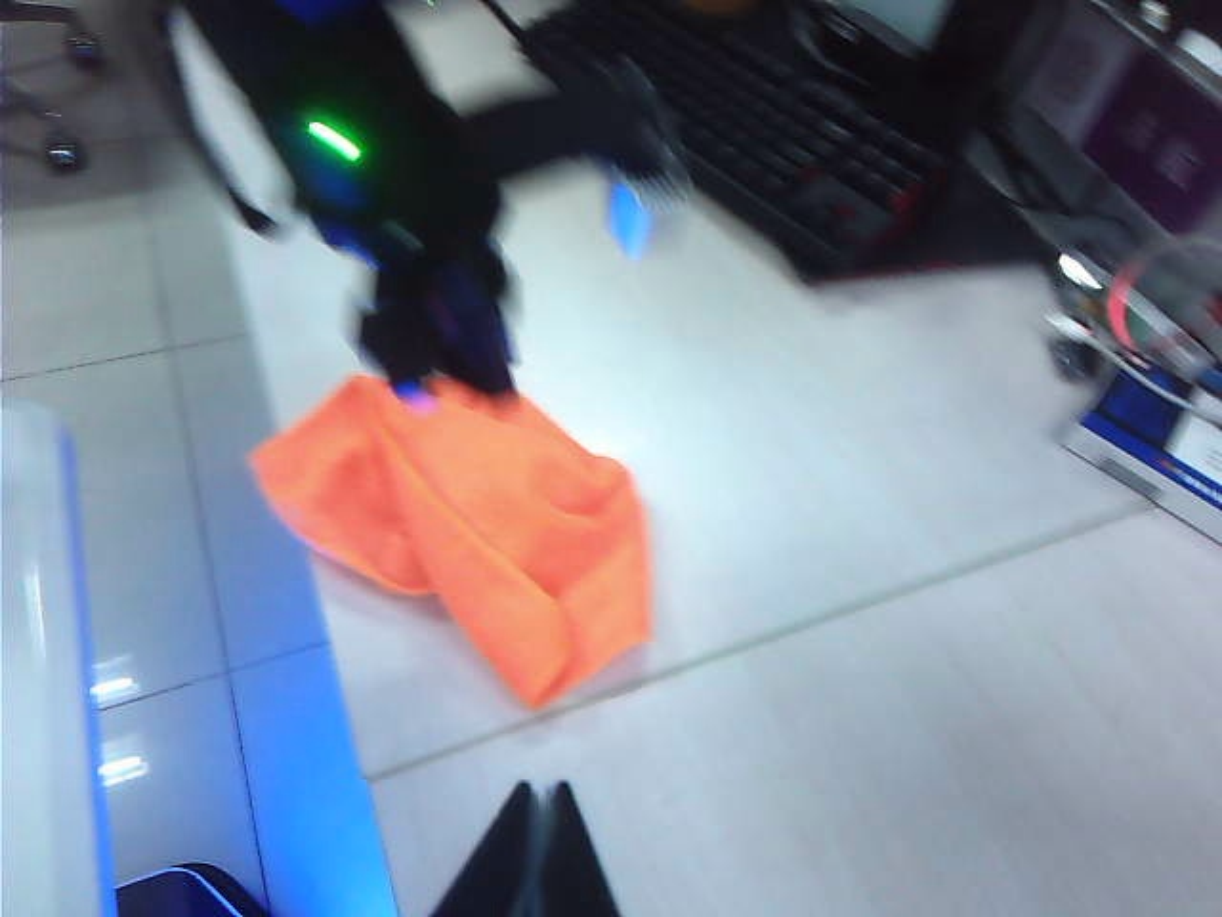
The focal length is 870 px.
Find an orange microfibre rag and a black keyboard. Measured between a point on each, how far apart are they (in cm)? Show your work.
Orange microfibre rag: at (468, 501), depth ≈ 44.2 cm
Black keyboard: at (787, 151), depth ≈ 65.4 cm
Difference in the image plane ≈ 32.3 cm
Depth difference = 65.4 − 44.2 = 21.2 cm
Distance = √(difference in the image plane² + depth difference²) = √(32.3² + 21.2²) = 38.6 cm
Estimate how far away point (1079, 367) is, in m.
0.611
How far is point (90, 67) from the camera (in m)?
2.056
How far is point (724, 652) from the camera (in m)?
0.454
